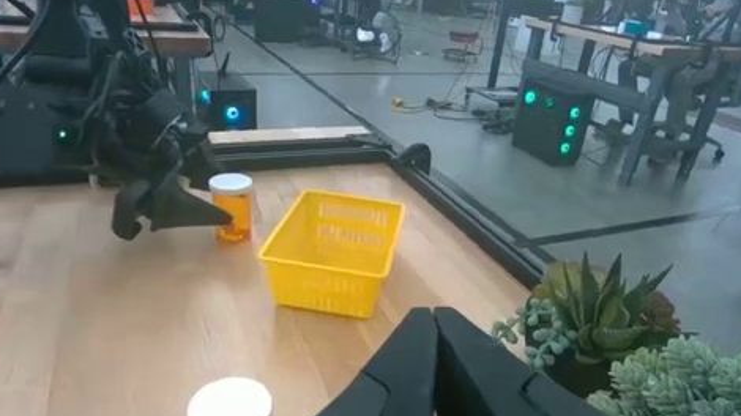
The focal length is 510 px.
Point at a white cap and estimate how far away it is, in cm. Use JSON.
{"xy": [229, 410], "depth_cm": 27.2}
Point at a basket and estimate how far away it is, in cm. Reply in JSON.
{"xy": [327, 252], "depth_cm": 55.4}
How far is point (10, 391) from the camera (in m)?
0.352
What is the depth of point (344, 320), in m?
0.459
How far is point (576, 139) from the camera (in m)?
3.666
